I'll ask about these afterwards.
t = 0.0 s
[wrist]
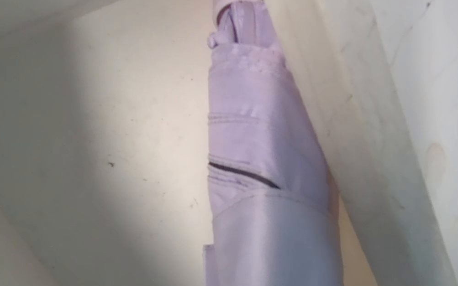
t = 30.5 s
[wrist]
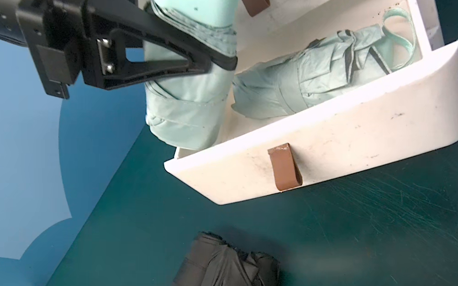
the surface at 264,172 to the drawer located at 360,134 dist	10.1 cm
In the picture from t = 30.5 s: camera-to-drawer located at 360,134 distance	24.3 cm
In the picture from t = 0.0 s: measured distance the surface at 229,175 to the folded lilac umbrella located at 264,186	1.1 cm
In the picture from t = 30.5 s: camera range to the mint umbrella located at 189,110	28.2 cm
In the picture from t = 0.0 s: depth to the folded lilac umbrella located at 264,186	7.8 cm
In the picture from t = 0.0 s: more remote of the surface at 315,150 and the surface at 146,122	the surface at 146,122
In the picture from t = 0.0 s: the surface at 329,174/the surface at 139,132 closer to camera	the surface at 329,174
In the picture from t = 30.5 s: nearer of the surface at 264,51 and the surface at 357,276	the surface at 357,276
